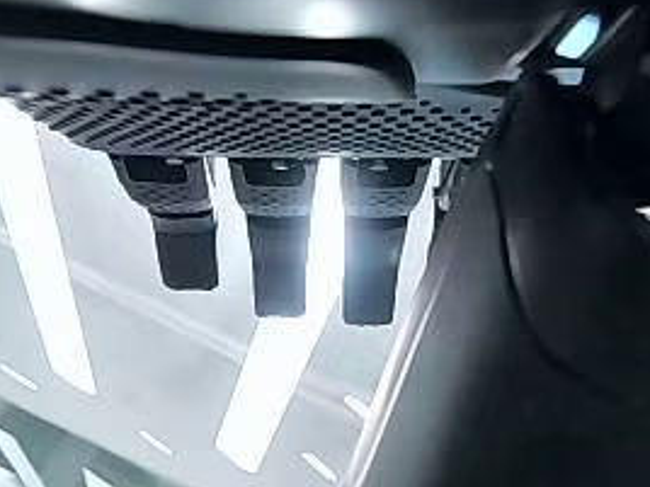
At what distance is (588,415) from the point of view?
56 millimetres

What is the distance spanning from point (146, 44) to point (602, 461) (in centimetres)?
4.9

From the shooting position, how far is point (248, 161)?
0.473ft

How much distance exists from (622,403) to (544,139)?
2.1 cm

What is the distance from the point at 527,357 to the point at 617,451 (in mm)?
10

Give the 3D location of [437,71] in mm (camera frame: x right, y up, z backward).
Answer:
(9, 14, -61)

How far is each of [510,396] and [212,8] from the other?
0.123 feet

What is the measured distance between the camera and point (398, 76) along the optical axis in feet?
0.208

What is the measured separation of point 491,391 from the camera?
0.059 meters

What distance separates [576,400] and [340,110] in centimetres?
4.0

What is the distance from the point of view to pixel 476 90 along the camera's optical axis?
0.276ft

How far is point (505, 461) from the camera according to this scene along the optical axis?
2.35 inches

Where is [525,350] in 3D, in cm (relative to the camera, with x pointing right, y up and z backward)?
(1.6, -0.8, -5.7)

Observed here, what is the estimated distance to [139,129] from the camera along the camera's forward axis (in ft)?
0.321

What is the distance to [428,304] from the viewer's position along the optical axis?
0.227 feet

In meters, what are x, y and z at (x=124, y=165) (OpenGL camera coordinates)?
(-0.039, 0.015, -0.146)

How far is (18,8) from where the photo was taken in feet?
0.183
